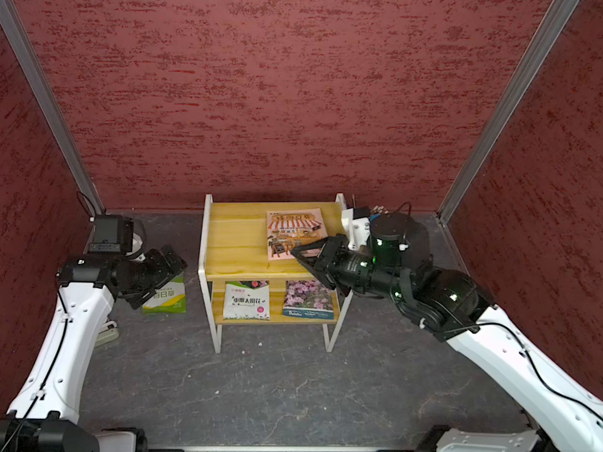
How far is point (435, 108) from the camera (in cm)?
97.9
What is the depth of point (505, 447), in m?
0.524
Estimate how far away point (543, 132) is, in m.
0.855
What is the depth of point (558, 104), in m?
0.806
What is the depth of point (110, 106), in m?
0.973
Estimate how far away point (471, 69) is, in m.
0.900
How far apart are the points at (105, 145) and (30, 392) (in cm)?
82.2
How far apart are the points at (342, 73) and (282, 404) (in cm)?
81.5
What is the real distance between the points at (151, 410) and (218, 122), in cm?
75.4
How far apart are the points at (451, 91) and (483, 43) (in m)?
0.118
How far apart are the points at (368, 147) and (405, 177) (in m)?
0.189
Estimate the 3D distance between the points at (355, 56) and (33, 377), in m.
0.903
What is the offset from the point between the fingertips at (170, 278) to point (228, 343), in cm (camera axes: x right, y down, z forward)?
11.7, 18.1, 14.4
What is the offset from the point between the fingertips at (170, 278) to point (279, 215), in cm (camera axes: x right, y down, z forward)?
23.7, -13.4, -3.7
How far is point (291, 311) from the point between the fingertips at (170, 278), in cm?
27.8
